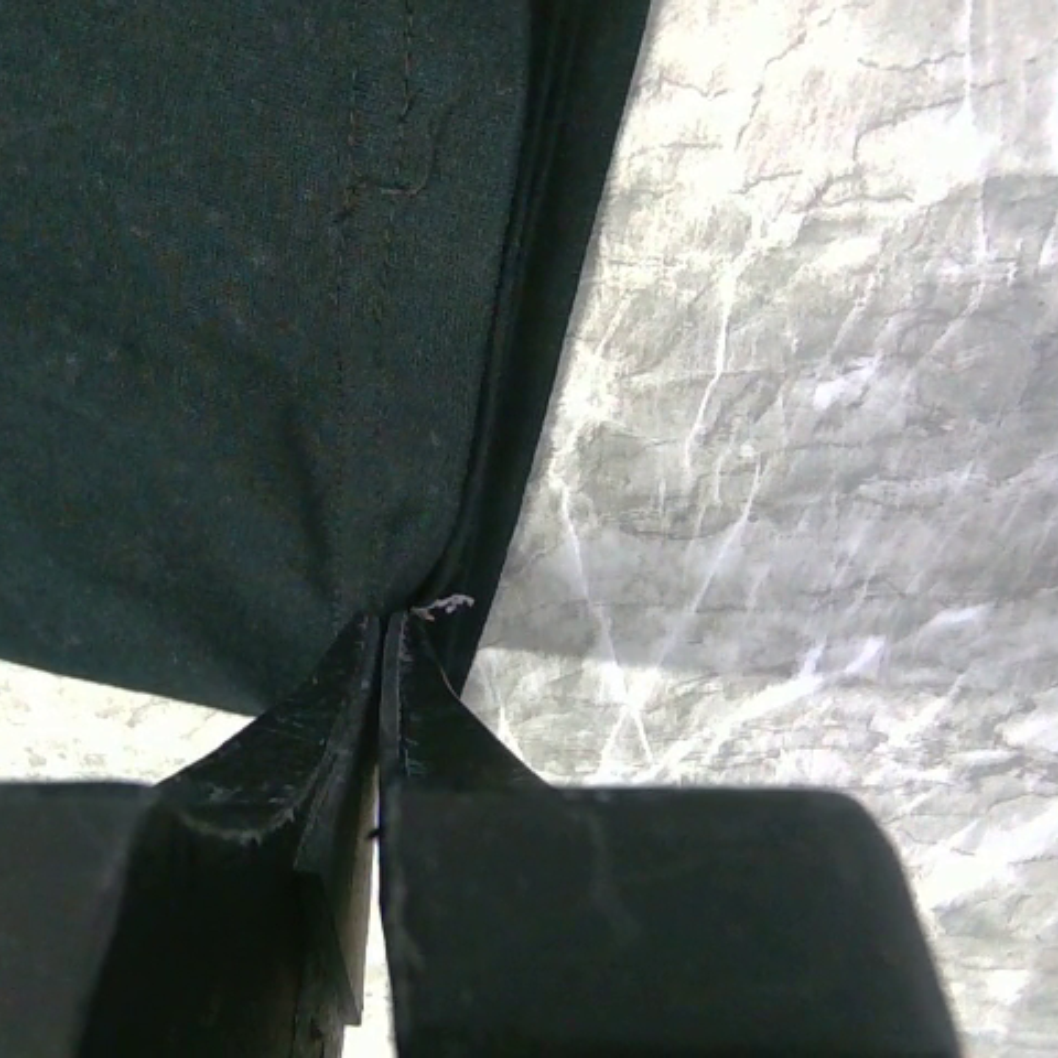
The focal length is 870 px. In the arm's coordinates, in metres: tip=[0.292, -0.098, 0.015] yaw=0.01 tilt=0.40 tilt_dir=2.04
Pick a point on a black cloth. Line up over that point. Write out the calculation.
Black cloth: at (131, 325)
Spot straight below the gripper: (389, 620)
Gap right in the image ≈ -0.038 m
Gap up in the image ≈ 0.051 m
Image right, in the arm's axes = (cos(yaw), sin(yaw)) = (cos(0.01), sin(0.01)) = (1.000, 0.010)
Image up, in the arm's axes = (-sin(yaw), cos(yaw)) = (-0.010, 1.000)
Move = gap right · image right + gap up · image up = -0.038 · (1.000, 0.010) + 0.051 · (-0.010, 1.000) = (-0.039, 0.051) m
Target = tip + move = (0.292, -0.098) + (-0.039, 0.051) = (0.253, -0.047) m
Length of the move = √((-0.039)² + 0.051²) = 0.064 m
Lined up already (within 0.02 m)? 0.064 ≥ 0.02, so no
